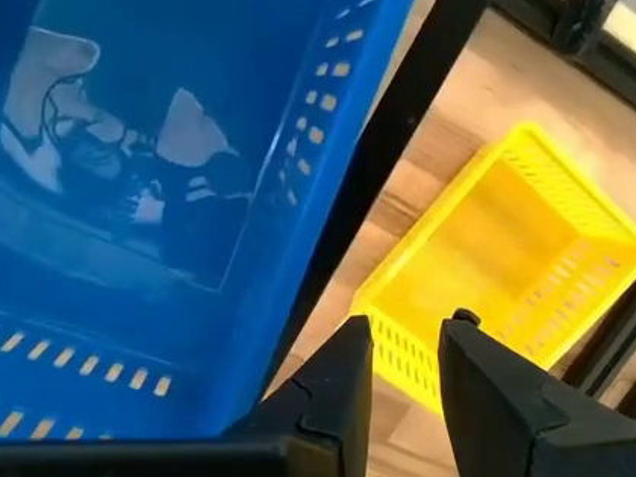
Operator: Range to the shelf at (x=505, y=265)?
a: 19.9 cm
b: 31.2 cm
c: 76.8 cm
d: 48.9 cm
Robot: b
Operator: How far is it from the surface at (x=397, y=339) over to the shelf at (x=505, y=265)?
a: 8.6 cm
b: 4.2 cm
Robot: a
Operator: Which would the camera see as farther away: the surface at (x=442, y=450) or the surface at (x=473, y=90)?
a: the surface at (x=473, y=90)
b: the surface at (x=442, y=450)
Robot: b
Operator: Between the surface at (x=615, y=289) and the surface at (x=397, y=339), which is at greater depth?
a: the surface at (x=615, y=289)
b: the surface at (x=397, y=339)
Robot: b
